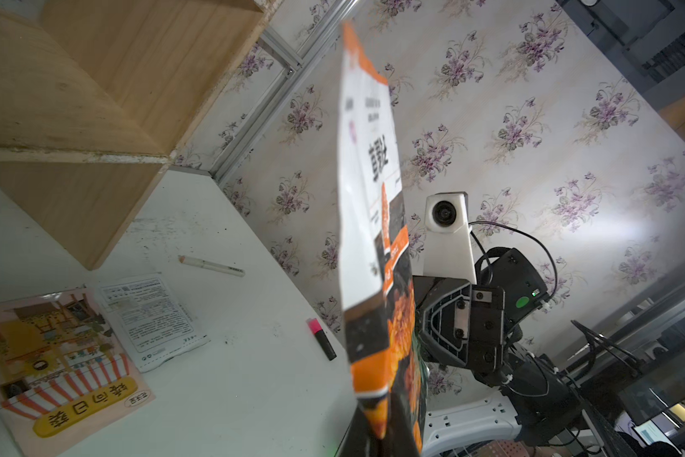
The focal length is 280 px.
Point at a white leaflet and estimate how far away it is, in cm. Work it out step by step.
Pixel: (153, 321)
Opposite edges: (127, 278), (174, 356)
Size in pixels = √((174 - 127)² + (356 - 278)²) = 91 px
Real size ≈ 13.9 cm
Depth = focal length × real size / size in pixels = 280 × 13.9 / 91 = 42.8 cm
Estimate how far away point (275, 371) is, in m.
0.539
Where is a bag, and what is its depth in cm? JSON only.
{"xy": [369, 217], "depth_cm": 7.5}
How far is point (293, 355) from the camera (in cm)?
60.2
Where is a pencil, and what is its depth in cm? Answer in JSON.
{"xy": [211, 265], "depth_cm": 58.1}
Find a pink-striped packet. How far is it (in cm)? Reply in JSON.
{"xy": [61, 369], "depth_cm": 31.7}
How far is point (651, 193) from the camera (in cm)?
68.6
